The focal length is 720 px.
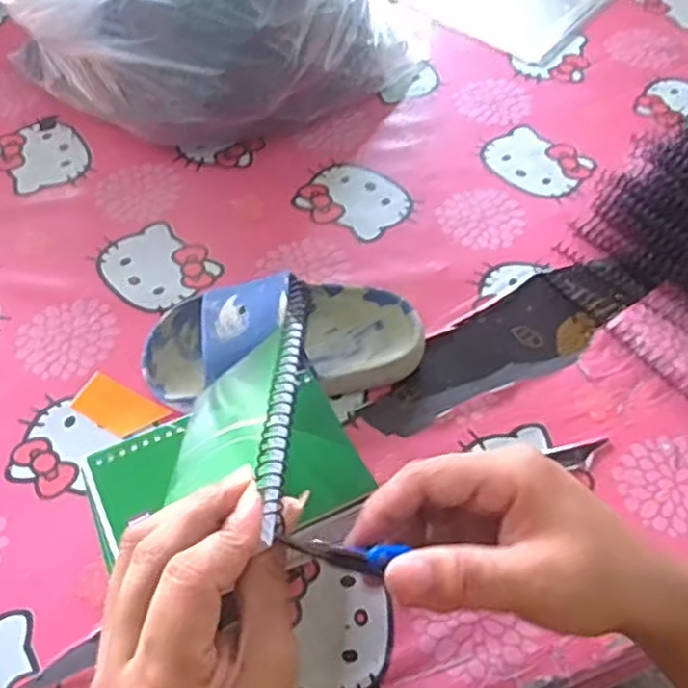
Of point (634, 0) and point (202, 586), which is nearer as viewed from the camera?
point (202, 586)

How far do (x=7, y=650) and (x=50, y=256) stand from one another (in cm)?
27.1

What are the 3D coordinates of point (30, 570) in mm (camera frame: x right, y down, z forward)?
(-176, 127, 390)

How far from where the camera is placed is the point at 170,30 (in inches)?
19.20

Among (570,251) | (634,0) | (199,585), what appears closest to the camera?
(199,585)

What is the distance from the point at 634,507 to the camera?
0.440 meters

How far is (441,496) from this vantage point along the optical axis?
28.7cm

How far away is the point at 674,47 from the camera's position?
2.299 feet

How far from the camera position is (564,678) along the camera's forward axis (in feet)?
1.252

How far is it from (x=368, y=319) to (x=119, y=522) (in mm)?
213

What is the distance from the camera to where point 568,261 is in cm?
54.1

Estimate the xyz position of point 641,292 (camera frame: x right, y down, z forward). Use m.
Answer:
(0.207, -0.036, 0.525)

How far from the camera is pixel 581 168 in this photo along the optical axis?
60.4 cm

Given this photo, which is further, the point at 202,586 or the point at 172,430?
the point at 172,430

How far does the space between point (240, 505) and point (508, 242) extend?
1.192 ft

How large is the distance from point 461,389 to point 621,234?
18.7cm

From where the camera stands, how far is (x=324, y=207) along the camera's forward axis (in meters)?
0.559

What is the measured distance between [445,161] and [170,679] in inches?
18.83

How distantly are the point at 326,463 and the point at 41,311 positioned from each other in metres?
0.244

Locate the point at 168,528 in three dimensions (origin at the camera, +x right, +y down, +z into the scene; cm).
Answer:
(-5.9, 6.2, 23.8)

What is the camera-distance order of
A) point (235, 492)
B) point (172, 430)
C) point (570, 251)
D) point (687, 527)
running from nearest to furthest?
point (235, 492)
point (172, 430)
point (687, 527)
point (570, 251)

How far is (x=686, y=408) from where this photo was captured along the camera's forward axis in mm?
476

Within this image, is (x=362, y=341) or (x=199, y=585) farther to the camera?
(x=362, y=341)
